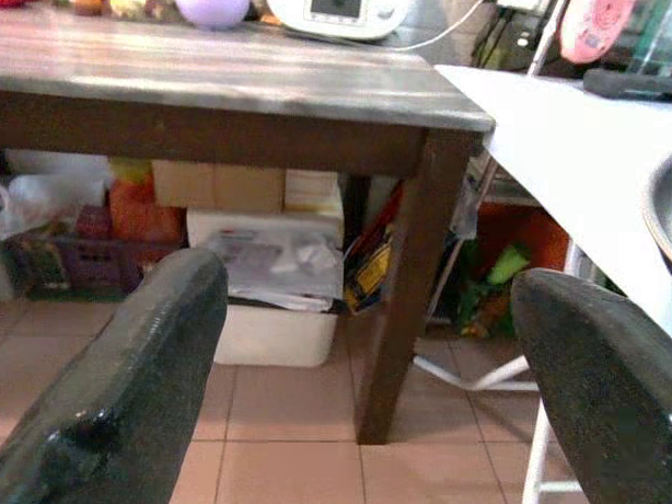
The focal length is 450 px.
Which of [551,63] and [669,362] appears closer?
[669,362]

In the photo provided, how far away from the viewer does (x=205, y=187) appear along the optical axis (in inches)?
41.95

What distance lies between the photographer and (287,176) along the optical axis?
1101 millimetres

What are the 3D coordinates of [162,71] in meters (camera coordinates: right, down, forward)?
(-0.205, -0.213, 0.527)

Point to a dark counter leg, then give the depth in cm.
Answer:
[409, 294], 70.7 cm

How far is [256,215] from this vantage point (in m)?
1.100

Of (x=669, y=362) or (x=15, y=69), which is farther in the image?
(x=15, y=69)

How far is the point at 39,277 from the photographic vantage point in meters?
1.187

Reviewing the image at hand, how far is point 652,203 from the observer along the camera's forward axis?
0.746 ft

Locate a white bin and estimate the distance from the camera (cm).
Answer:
[266,317], 96.9 cm

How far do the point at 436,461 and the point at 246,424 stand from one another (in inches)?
16.06

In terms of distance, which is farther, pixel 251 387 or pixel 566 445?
pixel 251 387

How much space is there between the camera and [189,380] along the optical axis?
0.257ft

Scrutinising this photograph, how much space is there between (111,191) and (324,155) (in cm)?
79.2

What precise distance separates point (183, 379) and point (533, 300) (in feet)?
0.229

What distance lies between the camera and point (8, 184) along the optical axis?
3.643 feet

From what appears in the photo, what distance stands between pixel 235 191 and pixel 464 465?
0.795m

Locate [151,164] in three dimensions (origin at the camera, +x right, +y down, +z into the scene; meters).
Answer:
(-0.444, -0.210, 1.078)

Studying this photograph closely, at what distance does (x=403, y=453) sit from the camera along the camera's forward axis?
943 mm
